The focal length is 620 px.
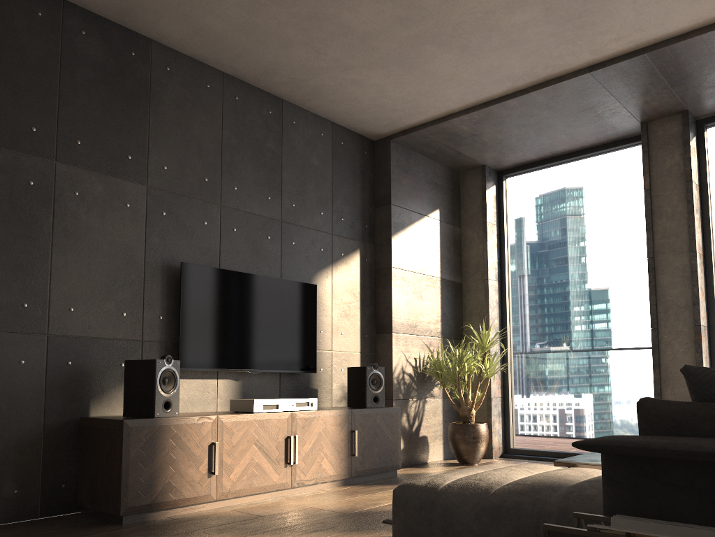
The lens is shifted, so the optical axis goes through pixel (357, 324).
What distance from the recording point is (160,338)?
4047 millimetres

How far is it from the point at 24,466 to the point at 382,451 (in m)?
2.51

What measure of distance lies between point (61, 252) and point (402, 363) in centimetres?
307

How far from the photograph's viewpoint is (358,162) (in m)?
5.69

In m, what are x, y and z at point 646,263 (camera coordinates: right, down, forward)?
(2.61, -0.56, 5.56)

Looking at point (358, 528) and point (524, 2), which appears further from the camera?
point (524, 2)

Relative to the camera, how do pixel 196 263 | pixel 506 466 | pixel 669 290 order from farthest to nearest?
pixel 669 290 > pixel 196 263 > pixel 506 466

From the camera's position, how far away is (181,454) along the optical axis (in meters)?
3.52

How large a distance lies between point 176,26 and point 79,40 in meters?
0.61

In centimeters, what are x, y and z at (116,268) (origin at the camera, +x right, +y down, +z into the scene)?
(-150, -35, 386)

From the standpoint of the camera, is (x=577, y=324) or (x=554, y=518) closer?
(x=554, y=518)

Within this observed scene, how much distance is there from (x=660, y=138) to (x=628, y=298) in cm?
140

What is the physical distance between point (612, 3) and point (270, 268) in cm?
290

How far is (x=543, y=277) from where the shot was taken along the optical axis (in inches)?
244

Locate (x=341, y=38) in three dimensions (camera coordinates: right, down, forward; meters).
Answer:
(-0.11, -1.93, 4.16)

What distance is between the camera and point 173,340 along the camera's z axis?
162 inches

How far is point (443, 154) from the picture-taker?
611 cm

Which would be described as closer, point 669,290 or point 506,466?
point 506,466

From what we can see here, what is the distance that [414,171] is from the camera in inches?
237

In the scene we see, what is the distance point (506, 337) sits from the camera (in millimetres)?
6389

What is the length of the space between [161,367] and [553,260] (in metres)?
4.15

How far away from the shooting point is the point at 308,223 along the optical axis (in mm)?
5148

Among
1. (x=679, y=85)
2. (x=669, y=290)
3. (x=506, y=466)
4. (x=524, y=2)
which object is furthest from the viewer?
(x=669, y=290)
